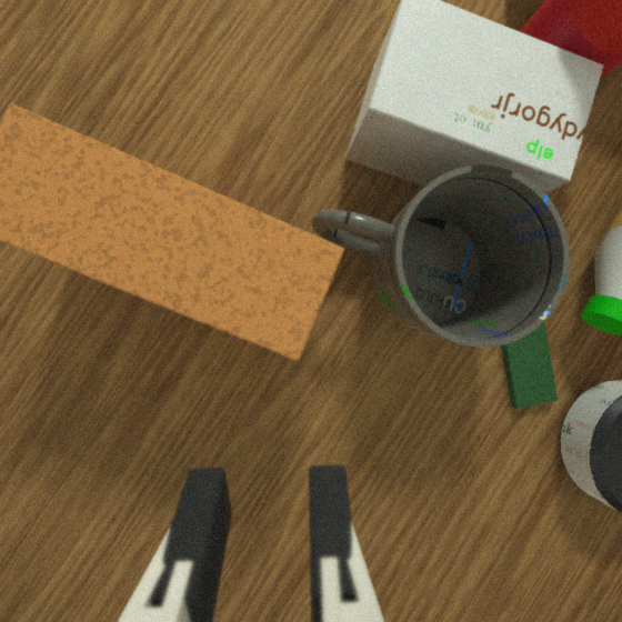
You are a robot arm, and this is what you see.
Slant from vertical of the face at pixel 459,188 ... 4 deg
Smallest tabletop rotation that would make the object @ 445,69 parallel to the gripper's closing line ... 18 deg
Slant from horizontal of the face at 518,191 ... 88 deg
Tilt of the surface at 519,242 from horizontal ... 85 deg
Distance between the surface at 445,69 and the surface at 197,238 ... 154 mm
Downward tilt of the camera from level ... 85 deg
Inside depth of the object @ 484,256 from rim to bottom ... 69 mm
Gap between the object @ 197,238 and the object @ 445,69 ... 76 mm
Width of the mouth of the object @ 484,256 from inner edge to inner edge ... 83 mm
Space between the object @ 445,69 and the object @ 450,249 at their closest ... 12 mm
